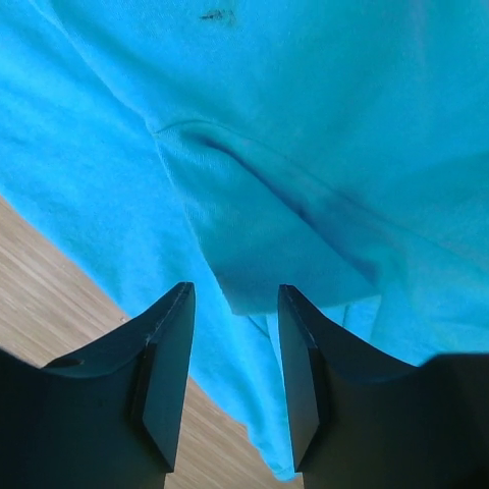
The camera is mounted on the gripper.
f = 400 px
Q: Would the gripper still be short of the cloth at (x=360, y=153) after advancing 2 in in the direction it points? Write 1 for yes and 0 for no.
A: 0
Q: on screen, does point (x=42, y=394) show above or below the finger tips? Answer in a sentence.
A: Point (x=42, y=394) appears below the finger tips in the shot.
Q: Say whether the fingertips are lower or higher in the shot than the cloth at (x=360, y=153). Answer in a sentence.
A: In the shot, the fingertips appear lower than the cloth at (x=360, y=153).
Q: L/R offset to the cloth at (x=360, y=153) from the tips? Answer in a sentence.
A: Measured left/right from the fingertips, the cloth at (x=360, y=153) sits 1.8 in to the right.
